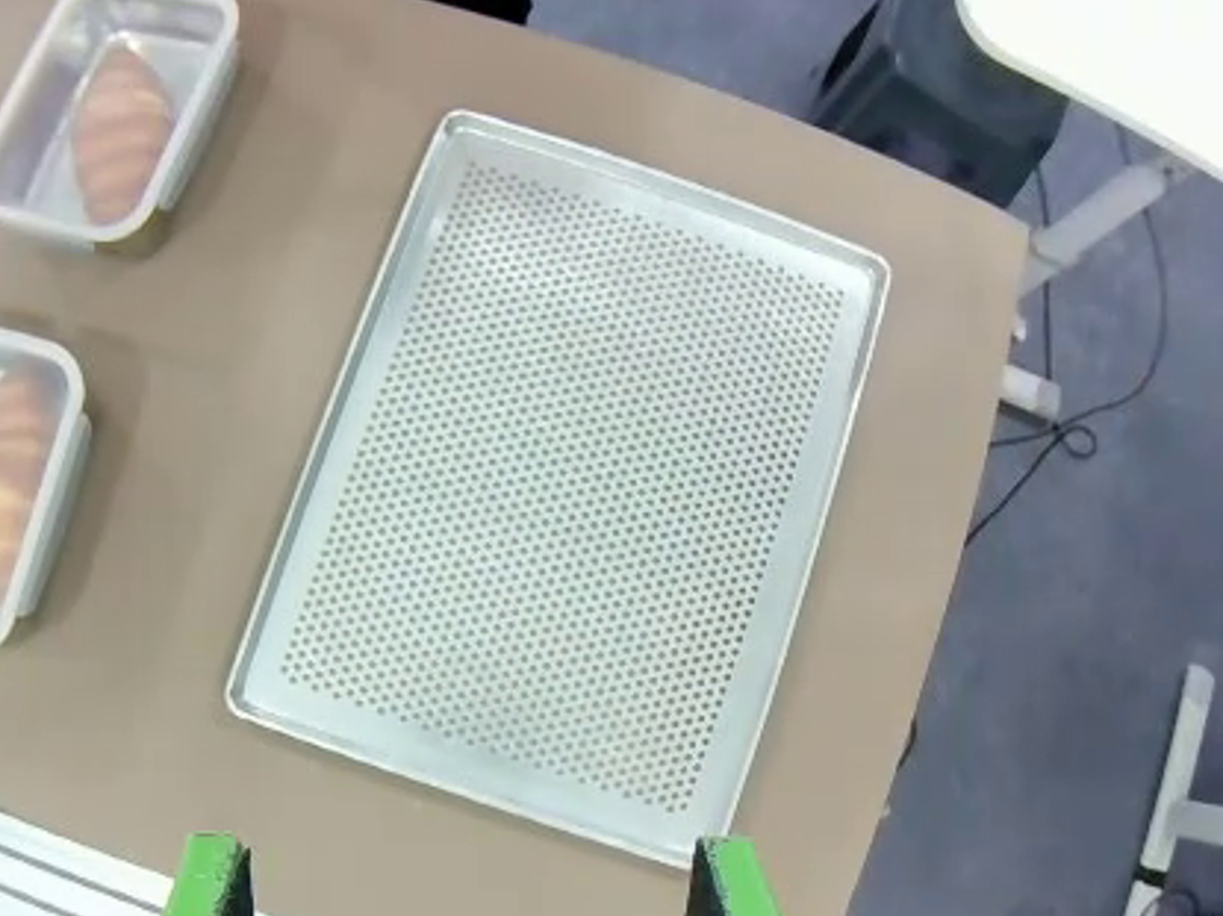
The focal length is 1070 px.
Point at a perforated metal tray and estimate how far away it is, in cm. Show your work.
Pixel: (576, 472)
Opposite edges: (463, 798), (676, 176)
Apparent size = √((676 − 463)² + (798 − 176)²) = 657 px
Real size ≈ 41.3 cm
Depth = focal length × real size / apparent size = 1070 × 41.3 / 657 = 67.3 cm
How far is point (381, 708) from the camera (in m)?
0.624
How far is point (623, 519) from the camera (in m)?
0.634
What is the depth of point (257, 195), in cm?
65.0
